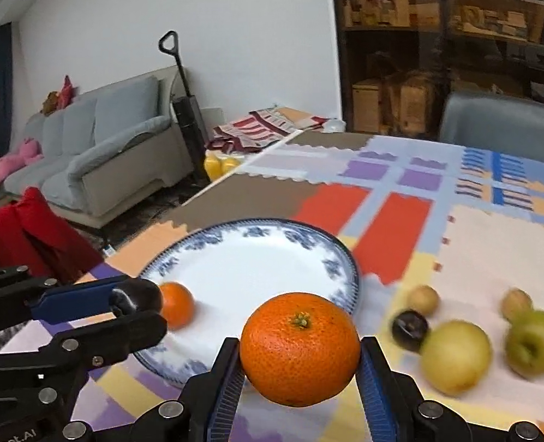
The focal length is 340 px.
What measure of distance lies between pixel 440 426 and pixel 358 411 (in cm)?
14.7

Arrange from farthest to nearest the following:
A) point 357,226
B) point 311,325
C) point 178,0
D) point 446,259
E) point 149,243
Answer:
point 178,0 > point 149,243 > point 357,226 > point 446,259 > point 311,325

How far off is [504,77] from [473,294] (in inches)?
45.50

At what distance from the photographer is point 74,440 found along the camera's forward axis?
58 mm

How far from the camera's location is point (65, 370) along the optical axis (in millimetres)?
98

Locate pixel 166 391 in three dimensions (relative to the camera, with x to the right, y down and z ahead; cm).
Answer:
(-8.1, 12.4, 22.0)

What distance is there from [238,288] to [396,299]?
143 millimetres

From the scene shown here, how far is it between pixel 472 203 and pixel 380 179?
140 mm

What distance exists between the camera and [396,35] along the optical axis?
1111 mm

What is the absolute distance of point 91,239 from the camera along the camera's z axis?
76.39 inches

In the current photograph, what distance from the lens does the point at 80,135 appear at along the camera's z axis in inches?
99.36

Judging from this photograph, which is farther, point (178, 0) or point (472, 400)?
point (178, 0)

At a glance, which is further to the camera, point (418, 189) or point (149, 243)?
point (418, 189)

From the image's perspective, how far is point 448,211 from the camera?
1.232ft

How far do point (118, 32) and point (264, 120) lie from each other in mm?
1612

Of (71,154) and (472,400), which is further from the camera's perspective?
(71,154)

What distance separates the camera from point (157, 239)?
40.9 cm

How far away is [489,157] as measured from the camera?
516 millimetres

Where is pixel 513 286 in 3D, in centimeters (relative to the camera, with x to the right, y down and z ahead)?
(22.5, 5.6, 25.1)

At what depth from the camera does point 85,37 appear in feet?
7.681

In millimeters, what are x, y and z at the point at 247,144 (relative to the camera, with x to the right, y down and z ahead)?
(-105, -320, 1392)

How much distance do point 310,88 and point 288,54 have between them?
22.0 cm

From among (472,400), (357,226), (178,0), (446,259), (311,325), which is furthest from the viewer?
(178,0)
